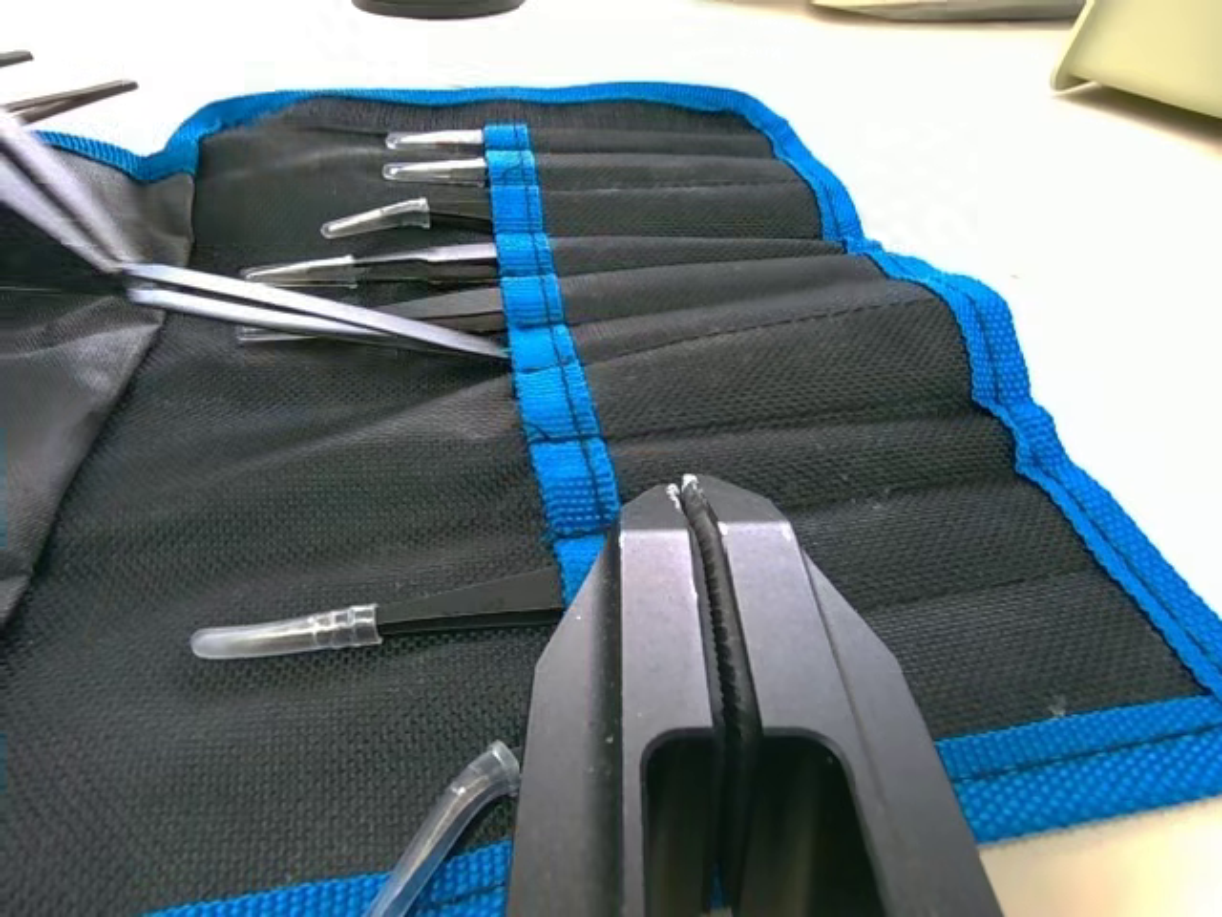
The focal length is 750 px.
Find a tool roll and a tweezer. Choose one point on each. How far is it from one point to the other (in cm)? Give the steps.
Tool roll: at (711, 323), depth ~ 14.9 cm
Tweezer: at (524, 600), depth ~ 11.1 cm
Difference in the image plane ~ 5.8 cm
Depth difference = 14.9 - 11.1 = 3.8 cm
Straight-line distance = sqrt(difference in the image plane**2 + depth difference**2) = sqrt(5.8**2 + 3.8**2) = 6.9 cm
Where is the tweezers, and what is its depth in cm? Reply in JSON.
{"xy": [218, 300], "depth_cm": 14.7}
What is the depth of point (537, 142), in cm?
21.4
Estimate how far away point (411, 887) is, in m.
0.085
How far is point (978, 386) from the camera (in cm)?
13.9
